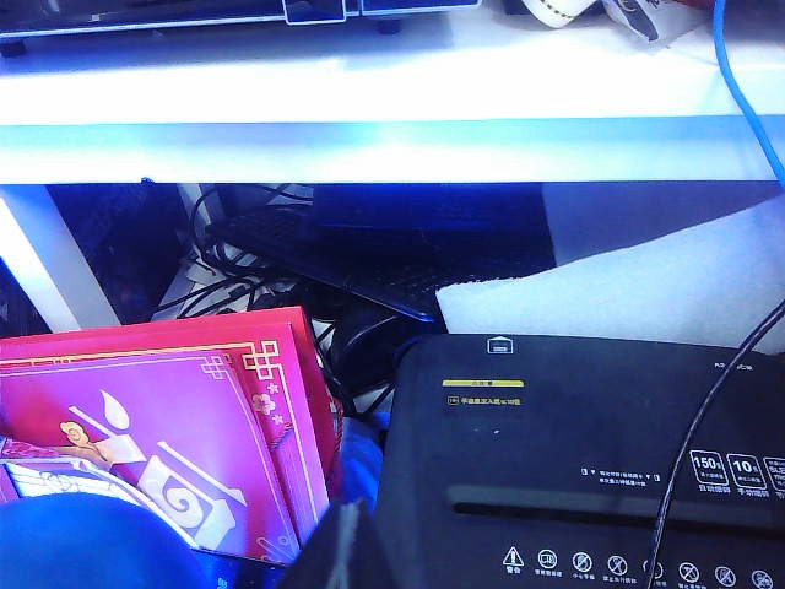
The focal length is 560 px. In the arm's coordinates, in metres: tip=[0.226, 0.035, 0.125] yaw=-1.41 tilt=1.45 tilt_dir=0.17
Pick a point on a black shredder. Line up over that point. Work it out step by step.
Black shredder: at (577, 466)
Where the gripper would land: below the picture
Error right in the picture ≈ 0.116 m
Error up in the picture ≈ 0.192 m
Picture right, in the arm's axes = (cos(yaw), sin(yaw)) = (cos(-1.41), sin(-1.41)) = (0.160, -0.987)
Picture up, in the arm's axes = (-sin(yaw), cos(yaw)) = (0.987, 0.160)
Move = error right * picture right + error up * picture up = 0.116 * (0.160, -0.987) + 0.192 * (0.987, 0.160) = (0.208, -0.084) m
New position = tip + move = (0.226, 0.035) + (0.208, -0.084) = (0.434, -0.049) m
Length of the move = sqrt(0.208^2 + (-0.084)^2) = 0.224 m
Already lined up (within 0.02 m)? 0.224 >= 0.02, so no
